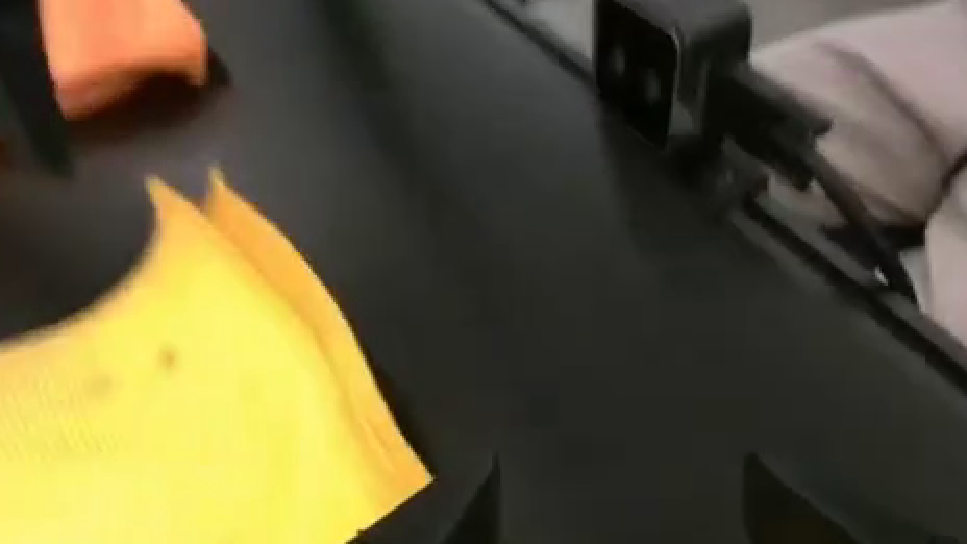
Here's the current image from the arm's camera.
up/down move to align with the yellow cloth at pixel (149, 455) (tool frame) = 3.3 cm down.
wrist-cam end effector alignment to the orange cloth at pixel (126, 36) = 20.3 cm to the left, then 9.2 cm up.
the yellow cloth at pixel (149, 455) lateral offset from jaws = 12.8 cm to the left.
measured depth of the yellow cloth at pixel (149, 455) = 19.0 cm.
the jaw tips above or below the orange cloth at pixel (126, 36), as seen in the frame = Below.
